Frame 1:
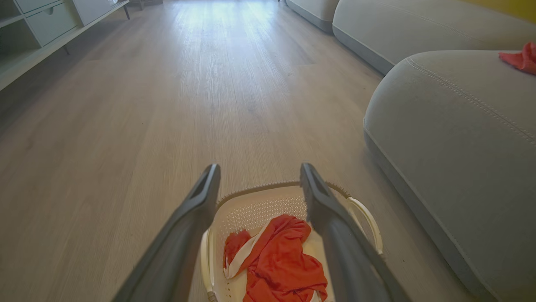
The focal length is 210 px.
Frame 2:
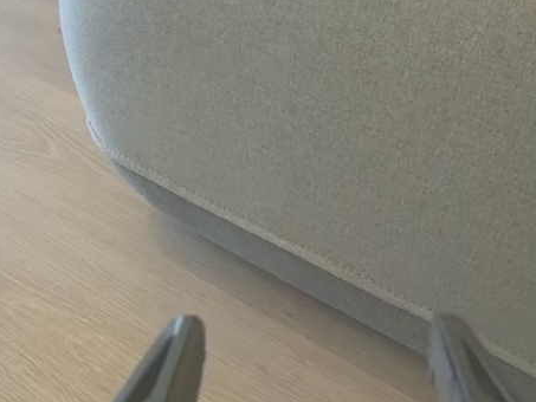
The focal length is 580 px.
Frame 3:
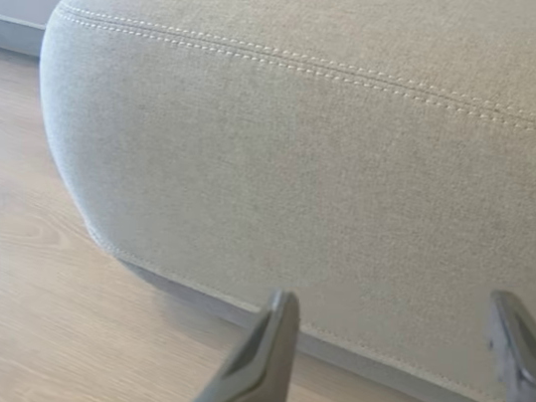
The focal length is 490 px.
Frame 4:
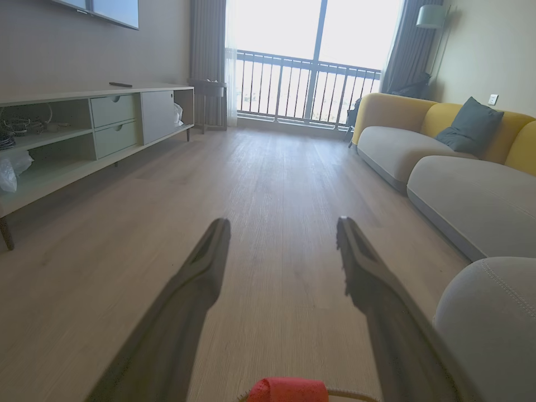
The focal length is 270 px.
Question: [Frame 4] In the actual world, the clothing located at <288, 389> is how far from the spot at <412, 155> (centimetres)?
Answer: 166.6

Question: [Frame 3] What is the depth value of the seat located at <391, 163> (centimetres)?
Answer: 29.8

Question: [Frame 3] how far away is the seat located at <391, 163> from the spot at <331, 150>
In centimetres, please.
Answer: 4.1

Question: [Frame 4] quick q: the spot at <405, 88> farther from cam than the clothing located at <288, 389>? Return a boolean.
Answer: True

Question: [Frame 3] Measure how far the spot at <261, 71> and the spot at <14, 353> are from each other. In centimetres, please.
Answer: 45.4

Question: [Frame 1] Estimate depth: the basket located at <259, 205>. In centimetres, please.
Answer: 47.0

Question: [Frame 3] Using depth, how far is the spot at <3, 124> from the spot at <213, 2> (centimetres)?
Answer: 78.8

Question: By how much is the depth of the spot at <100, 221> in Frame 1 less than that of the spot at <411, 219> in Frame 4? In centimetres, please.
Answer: 96.1

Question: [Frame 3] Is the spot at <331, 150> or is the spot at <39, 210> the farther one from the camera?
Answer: spot at <39, 210>

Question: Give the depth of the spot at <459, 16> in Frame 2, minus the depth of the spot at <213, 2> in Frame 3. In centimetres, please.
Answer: -7.9

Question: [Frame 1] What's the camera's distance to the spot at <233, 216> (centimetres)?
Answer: 46.4

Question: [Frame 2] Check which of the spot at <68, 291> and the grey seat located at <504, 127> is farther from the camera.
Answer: spot at <68, 291>

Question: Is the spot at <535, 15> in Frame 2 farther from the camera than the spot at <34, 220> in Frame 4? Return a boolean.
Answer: False

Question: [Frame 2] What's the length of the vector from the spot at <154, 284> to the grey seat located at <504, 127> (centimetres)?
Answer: 39.2

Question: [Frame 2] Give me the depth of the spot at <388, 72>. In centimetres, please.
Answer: 33.0

